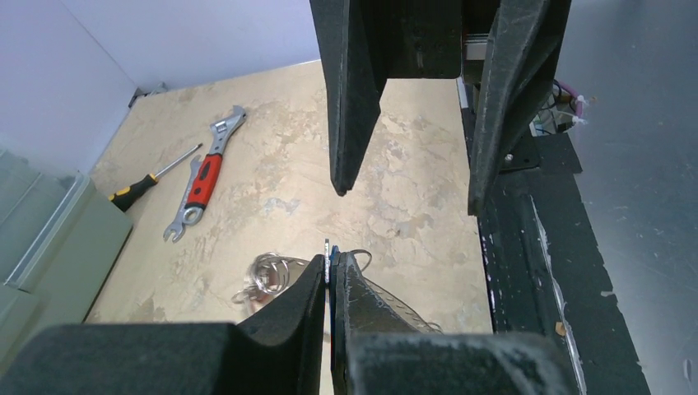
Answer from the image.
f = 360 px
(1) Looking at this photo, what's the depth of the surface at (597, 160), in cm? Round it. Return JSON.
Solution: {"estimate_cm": 42}
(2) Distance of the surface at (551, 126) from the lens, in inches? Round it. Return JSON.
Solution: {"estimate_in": 18}
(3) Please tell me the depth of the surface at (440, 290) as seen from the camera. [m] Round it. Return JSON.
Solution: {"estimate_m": 0.39}
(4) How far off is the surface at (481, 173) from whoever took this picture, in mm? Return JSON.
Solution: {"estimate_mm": 122}
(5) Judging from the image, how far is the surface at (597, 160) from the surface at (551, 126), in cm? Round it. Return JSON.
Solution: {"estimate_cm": 7}
